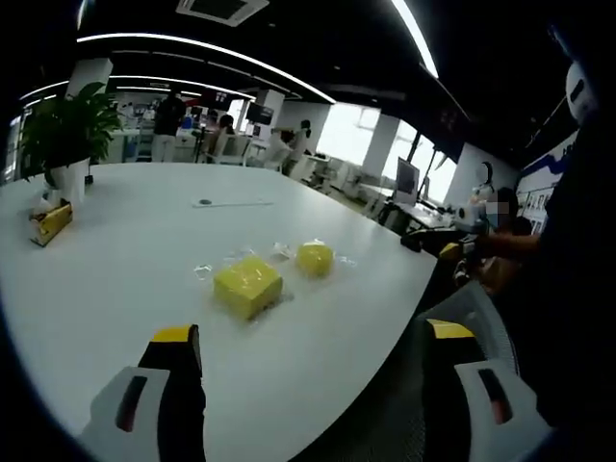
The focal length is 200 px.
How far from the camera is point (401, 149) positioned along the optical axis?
14.865ft

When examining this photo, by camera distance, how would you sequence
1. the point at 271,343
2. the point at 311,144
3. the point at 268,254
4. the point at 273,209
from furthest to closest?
the point at 311,144 > the point at 273,209 > the point at 268,254 > the point at 271,343

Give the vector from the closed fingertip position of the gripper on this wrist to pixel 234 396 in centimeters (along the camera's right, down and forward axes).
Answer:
(-8.0, 12.4, 2.7)

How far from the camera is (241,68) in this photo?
4.035 meters

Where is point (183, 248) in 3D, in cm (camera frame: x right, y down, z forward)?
(-25.0, 3.4, 33.9)

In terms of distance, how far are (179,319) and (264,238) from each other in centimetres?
29.7

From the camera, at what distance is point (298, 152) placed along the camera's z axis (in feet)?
12.346

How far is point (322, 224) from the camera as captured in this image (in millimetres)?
693

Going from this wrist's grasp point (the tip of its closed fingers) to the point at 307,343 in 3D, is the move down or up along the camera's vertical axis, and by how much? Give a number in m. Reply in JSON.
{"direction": "down", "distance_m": 0.105}

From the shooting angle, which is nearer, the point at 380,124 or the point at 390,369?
the point at 390,369

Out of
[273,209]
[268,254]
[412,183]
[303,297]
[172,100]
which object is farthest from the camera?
[172,100]

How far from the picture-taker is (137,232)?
31.3 cm

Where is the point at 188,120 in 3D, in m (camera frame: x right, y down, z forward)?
(-3.205, -2.855, 3.989)

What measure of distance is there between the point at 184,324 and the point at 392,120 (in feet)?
19.001

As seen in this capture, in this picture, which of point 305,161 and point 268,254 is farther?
point 305,161

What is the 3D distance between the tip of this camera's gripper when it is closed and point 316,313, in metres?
0.207

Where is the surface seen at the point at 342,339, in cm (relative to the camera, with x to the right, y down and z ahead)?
(4.6, 16.4, 27.6)

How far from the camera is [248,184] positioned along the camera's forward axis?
864mm

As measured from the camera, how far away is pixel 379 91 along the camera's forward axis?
3.635 meters

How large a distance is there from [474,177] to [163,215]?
510.9 cm

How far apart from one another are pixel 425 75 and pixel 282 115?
6989 mm

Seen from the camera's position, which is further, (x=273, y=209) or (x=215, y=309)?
(x=273, y=209)

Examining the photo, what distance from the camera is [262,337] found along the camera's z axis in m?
0.240

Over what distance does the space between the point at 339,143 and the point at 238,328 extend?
5.995 m

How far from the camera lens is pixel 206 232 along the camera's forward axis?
0.418 meters

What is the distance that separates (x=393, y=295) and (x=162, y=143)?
9.647ft

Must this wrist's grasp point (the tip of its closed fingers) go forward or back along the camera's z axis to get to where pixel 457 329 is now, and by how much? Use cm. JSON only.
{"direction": "back", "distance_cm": 5.0}
